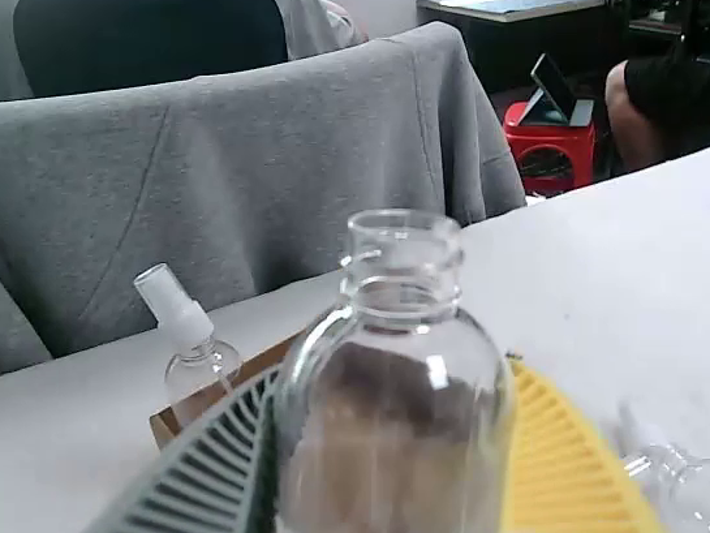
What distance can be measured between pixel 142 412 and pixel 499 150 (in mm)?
448

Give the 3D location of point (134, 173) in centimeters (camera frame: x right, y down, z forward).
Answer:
(-17.9, -7.6, 48.4)

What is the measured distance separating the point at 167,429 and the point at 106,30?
23.67 inches

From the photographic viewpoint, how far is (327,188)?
0.560m

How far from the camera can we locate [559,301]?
0.490m

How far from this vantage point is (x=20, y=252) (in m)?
0.483

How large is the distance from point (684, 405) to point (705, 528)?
3.74 inches

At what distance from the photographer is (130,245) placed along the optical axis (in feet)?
1.680

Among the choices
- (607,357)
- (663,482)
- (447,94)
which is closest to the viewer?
(663,482)

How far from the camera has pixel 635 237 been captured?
0.548 meters

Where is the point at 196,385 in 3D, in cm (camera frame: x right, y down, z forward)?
(-8.6, 6.4, 32.3)

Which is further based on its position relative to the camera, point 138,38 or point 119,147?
point 138,38

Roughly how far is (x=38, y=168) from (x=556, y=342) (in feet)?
1.380

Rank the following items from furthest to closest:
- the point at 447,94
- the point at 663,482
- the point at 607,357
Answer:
the point at 447,94
the point at 607,357
the point at 663,482

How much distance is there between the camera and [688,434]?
36.0 centimetres

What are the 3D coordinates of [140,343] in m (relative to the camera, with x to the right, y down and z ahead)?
(-0.185, 0.066, 0.516)

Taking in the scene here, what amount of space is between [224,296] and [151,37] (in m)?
0.415

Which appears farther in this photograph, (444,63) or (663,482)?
(444,63)

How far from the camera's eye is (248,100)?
494mm

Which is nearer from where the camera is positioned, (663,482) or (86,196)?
(663,482)

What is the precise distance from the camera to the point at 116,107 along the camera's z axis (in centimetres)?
46.2

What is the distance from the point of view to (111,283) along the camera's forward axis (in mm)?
524

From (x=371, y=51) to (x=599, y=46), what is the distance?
217.1 cm
